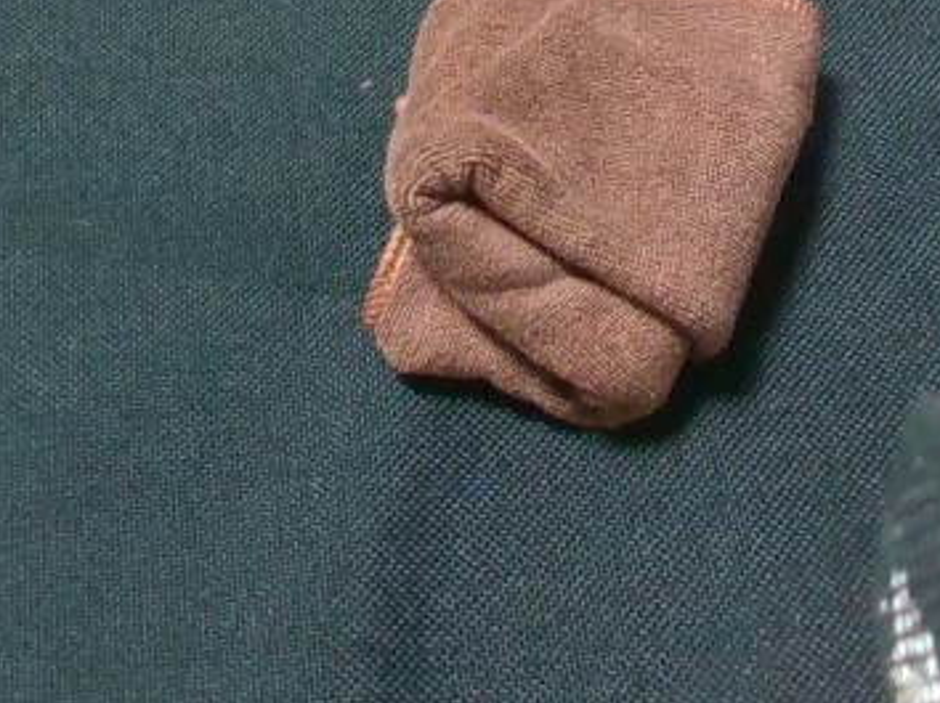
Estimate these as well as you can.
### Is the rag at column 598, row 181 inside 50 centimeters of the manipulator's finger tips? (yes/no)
yes

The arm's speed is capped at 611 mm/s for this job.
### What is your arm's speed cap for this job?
611 mm/s

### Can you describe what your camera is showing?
A folded brown cloth with orange edging lies on a dark woven surface, and part of a clear, shiny object shows at the right edge.

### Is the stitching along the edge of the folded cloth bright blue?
No, the stitching is orange.

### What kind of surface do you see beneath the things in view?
It is a dark green-blue surface with a woven, fabric-like texture.

